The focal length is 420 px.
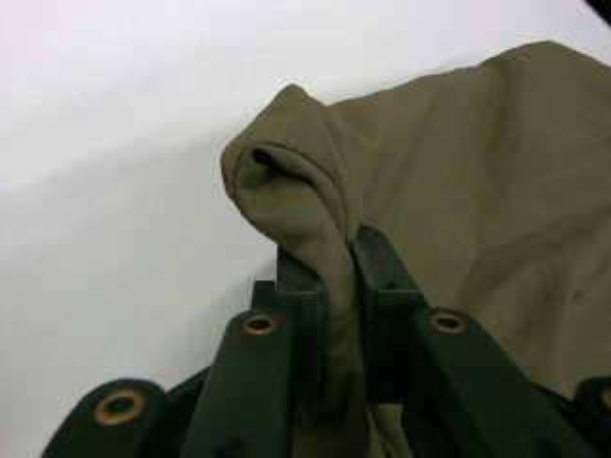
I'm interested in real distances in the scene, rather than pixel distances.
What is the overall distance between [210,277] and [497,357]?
0.170 m

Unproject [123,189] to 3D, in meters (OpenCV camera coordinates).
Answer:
(-0.097, -0.021, 0.217)

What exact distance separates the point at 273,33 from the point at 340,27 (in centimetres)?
5.4

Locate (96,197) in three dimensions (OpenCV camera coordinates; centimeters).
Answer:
(-10.9, -1.6, 21.2)

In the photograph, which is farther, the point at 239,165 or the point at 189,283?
the point at 189,283

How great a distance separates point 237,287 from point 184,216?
4.8 cm

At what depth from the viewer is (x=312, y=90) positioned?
0.912ft

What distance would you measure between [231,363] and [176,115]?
21.1cm

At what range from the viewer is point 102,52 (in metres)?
0.244

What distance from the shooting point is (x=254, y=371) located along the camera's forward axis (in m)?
0.060

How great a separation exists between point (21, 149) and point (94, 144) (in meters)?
0.035

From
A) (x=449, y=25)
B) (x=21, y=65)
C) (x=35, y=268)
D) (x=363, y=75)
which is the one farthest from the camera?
(x=449, y=25)

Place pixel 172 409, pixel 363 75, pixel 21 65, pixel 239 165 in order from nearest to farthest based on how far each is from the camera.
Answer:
pixel 172 409, pixel 239 165, pixel 21 65, pixel 363 75

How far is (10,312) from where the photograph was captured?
18.2cm

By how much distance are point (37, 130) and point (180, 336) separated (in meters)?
0.134

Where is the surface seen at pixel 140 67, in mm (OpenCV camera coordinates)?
(-100, -98, 247)

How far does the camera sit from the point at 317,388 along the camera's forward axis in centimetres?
8.1

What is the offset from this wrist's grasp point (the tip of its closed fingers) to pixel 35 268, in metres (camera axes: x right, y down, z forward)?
(-0.134, 0.011, 0.078)

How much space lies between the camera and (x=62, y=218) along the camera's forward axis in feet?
0.666

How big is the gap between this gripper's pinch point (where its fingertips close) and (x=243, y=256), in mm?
116

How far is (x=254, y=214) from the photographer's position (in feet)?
0.301

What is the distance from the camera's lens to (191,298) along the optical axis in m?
0.207

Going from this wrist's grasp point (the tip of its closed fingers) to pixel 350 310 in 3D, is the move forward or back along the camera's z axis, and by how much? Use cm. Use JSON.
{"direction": "back", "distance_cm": 2.7}

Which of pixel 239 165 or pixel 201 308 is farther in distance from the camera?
pixel 201 308

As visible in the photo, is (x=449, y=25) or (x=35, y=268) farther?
(x=449, y=25)

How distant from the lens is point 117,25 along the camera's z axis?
0.832 ft

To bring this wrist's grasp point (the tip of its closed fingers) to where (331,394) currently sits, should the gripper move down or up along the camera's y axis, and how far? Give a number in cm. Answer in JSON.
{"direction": "down", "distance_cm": 2.7}
